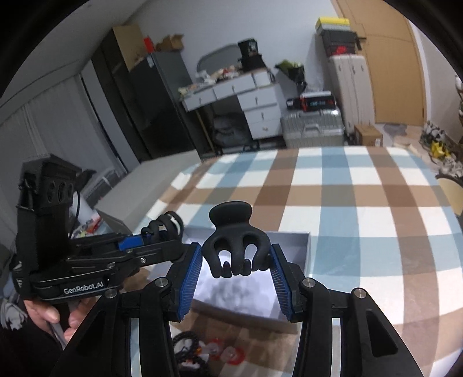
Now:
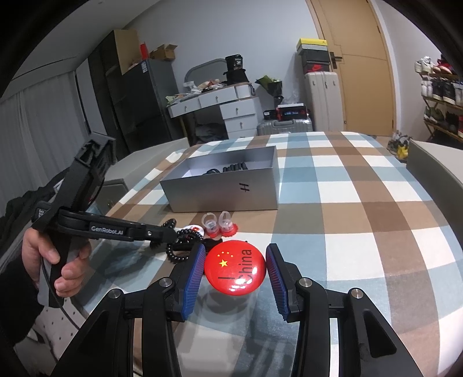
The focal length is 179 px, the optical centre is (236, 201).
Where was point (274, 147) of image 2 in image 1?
[307, 234]
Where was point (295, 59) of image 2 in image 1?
[316, 40]
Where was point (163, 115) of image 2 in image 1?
[178, 109]
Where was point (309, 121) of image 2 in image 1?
[337, 111]
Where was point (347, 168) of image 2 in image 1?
[401, 240]
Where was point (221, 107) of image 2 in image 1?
[239, 97]
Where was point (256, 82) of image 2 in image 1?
[275, 67]
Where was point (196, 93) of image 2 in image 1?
[210, 84]
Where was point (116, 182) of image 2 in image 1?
[117, 220]
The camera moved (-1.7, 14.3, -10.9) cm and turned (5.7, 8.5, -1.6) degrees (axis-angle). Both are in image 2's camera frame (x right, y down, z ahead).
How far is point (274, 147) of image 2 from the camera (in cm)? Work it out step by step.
In image 1: (307, 234)
Lens distortion: too large to triangulate
Depth ≈ 28.7 cm
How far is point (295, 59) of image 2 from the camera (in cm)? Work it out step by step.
In image 1: (316, 40)
Lens distortion: too large to triangulate
Depth ≈ 142.1 cm
